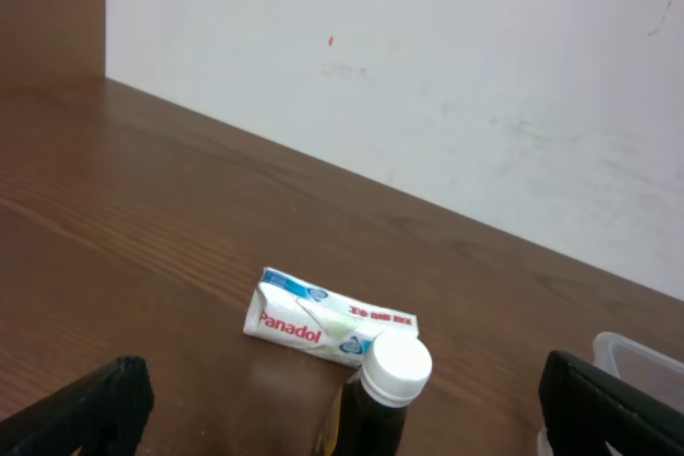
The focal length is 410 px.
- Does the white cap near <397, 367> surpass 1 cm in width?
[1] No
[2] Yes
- 2
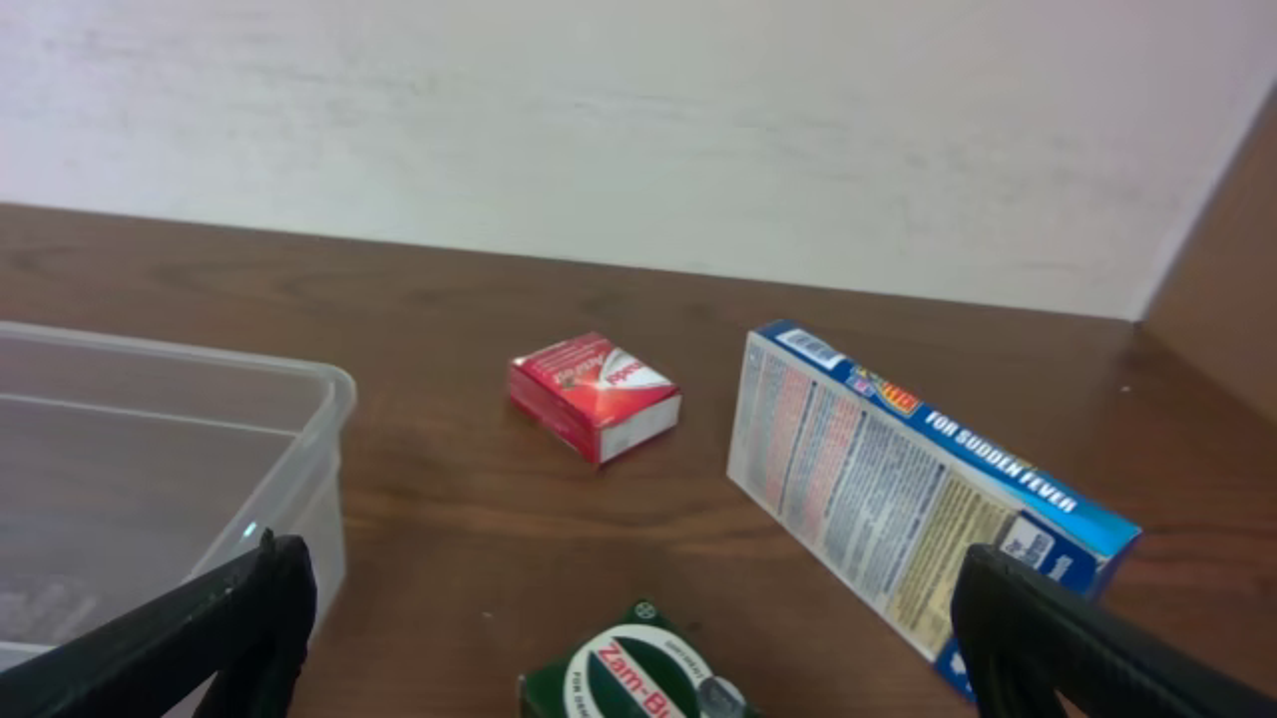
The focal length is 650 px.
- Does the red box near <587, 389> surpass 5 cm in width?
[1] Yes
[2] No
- 1
